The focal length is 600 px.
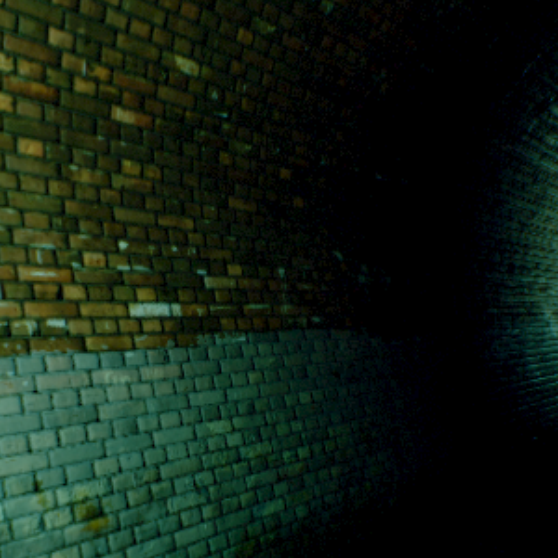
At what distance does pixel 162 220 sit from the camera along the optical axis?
12.1ft

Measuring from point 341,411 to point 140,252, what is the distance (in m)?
1.99

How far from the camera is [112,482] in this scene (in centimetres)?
283

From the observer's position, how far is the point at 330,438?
168 inches

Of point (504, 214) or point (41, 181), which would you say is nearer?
point (41, 181)

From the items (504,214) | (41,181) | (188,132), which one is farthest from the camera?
(504,214)

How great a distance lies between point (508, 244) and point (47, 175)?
6398 mm

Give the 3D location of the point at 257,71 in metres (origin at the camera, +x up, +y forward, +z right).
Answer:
(1.34, 4.26, -0.17)

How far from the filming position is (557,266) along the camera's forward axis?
949cm

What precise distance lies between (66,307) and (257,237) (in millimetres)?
1689

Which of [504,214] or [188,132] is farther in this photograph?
[504,214]

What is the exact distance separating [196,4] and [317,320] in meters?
2.23

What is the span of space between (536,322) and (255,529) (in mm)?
6082

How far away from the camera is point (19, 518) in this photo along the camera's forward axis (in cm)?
242

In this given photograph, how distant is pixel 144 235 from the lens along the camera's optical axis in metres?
3.53

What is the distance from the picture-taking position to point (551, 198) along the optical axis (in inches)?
351

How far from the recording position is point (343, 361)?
4702 mm

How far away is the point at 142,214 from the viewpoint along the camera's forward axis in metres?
3.56

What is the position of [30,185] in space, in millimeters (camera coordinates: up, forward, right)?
(462, 3028, -1274)

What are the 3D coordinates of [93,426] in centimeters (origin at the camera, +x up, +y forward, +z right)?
(-76, 287, -95)

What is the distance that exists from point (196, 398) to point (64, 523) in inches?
43.5

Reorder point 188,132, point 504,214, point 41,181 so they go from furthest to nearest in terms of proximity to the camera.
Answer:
point 504,214 → point 188,132 → point 41,181
